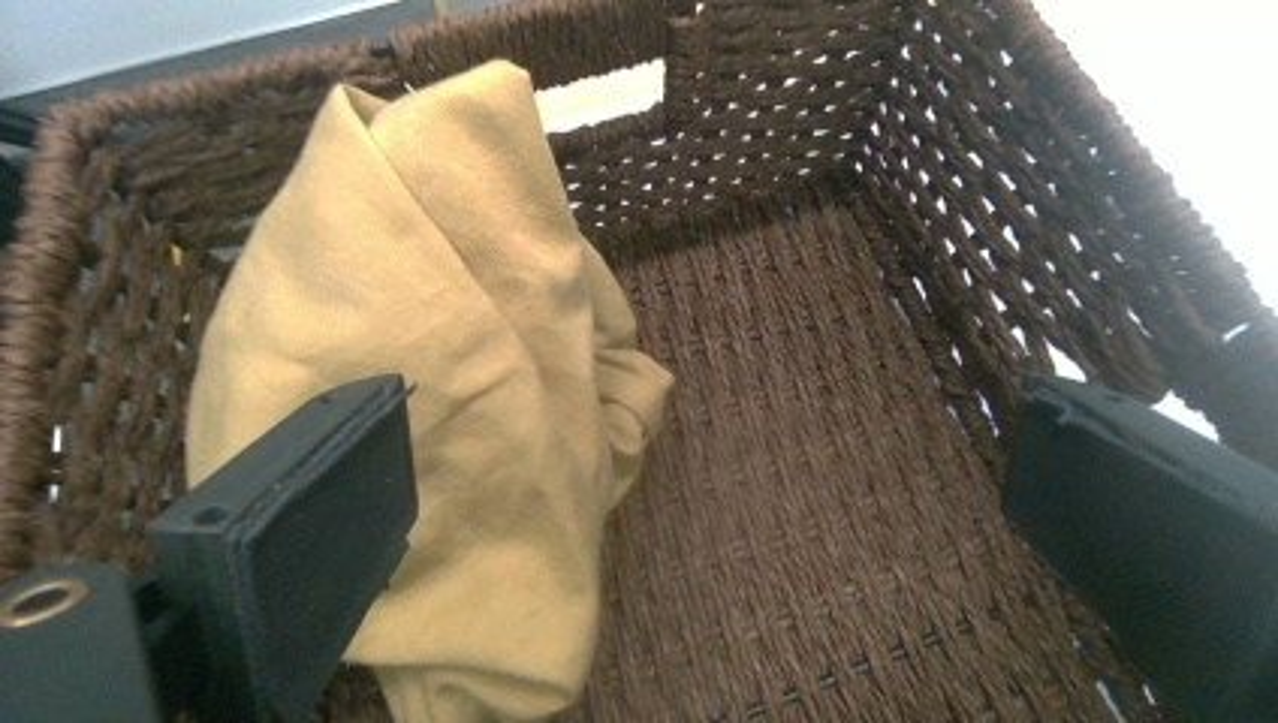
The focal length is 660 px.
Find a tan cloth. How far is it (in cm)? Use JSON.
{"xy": [420, 269], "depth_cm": 14.6}
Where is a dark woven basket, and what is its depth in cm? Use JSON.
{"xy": [884, 215], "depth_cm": 27.1}
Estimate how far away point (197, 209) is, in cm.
19.7
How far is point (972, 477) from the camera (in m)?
0.23
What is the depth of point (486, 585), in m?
0.15
